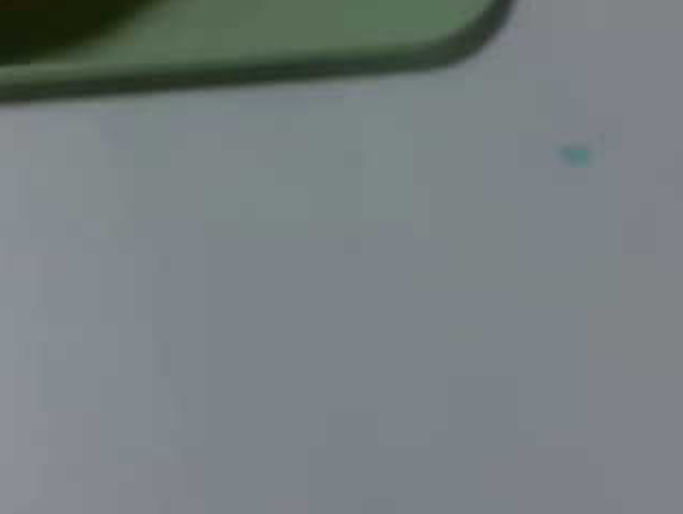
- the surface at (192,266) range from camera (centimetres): 36.7
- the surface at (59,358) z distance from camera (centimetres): 35.6
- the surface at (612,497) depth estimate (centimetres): 36.9
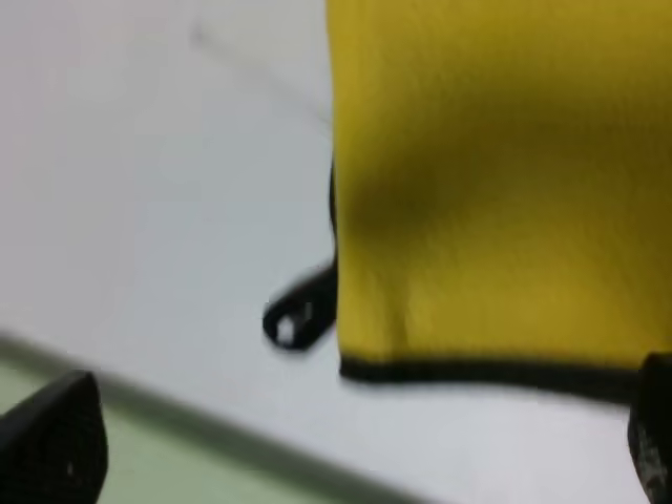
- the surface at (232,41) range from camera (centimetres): 22.2
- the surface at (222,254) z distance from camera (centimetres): 24.0
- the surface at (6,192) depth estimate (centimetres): 28.4
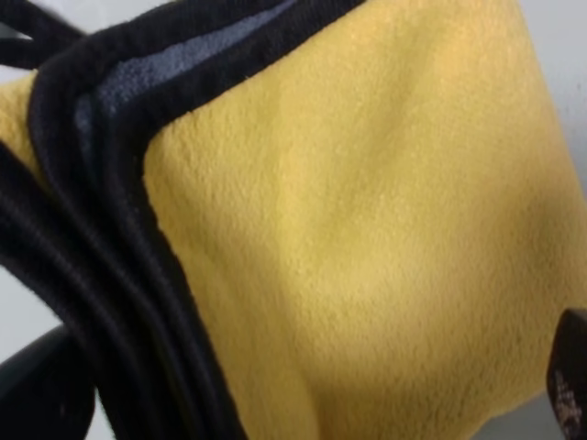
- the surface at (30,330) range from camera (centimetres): 19.2
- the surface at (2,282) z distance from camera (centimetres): 18.8
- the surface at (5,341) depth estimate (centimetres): 19.3
